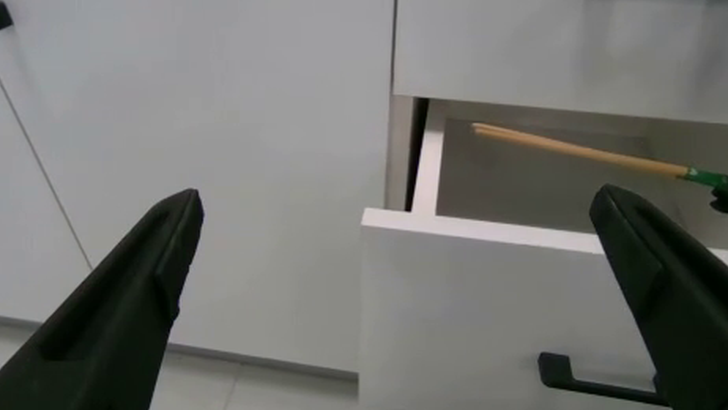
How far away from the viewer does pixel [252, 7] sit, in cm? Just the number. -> 41.0
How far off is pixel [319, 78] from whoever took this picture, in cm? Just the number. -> 43.7
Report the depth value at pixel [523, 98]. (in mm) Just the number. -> 420
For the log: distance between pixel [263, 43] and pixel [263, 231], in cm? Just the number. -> 20.4
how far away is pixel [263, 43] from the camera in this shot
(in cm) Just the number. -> 42.6
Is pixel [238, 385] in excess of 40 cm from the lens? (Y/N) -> Y
